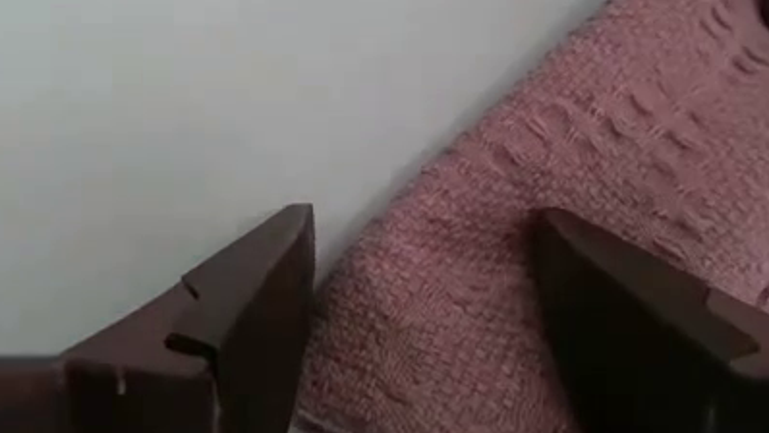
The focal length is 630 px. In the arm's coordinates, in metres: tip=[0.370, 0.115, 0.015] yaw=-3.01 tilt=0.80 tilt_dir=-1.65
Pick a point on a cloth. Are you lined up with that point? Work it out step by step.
Cloth: at (476, 288)
Where the gripper would land if it went straight down: (409, 241)
Gap right in the image: about 0.012 m
Gap up in the image: about -0.009 m
Image right, in the arm's axes = (cos(yaw), sin(yaw)) = (cos(-3.01), sin(-3.01)) = (-0.991, -0.131)
Image up, in the arm's axes = (-sin(yaw), cos(yaw)) = (0.131, -0.991)
Move = gap right * image right + gap up * image up = 0.012 * (-0.991, -0.131) + (-0.009) * (0.131, -0.991) = (-0.013, 0.007) m
New position = tip + move = (0.370, 0.115) + (-0.013, 0.007) = (0.357, 0.122) m
Length of the move = sqrt((-0.013)^2 + 0.007^2) = 0.015 m
Lined up (within 0.02 m)? 0.015 < 0.02, so yes
